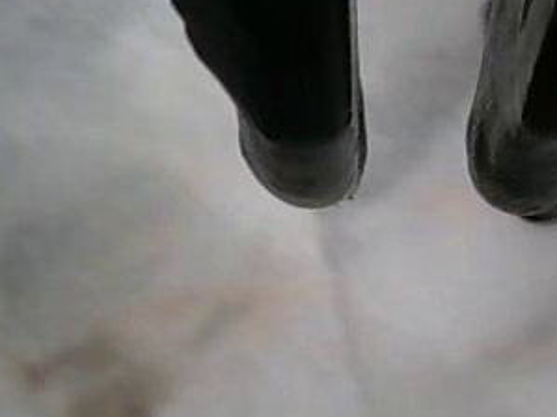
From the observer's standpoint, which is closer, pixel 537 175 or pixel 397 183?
pixel 537 175

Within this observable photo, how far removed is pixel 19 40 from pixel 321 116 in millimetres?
664

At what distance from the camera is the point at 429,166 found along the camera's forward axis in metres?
0.601

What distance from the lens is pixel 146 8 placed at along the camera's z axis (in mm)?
665

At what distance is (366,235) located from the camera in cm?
61.0

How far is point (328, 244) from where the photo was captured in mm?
616

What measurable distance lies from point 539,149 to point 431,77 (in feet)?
1.790

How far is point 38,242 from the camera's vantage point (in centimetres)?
67.3

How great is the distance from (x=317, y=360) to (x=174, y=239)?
0.514 ft

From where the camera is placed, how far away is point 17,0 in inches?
27.19

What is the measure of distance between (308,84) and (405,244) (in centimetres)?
54.4

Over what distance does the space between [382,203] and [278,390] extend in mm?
178

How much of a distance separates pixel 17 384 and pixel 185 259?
18.5 cm

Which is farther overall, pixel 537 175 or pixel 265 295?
pixel 265 295

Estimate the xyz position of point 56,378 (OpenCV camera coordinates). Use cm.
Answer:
(-18.6, 14.6, 66.5)

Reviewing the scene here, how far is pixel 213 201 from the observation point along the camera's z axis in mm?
639

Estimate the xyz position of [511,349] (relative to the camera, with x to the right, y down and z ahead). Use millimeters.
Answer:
(188, 113, 580)

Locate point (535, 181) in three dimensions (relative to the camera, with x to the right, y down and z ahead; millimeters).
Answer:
(30, -3, 85)

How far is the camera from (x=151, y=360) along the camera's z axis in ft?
2.123

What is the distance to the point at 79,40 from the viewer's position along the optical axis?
67.5 centimetres
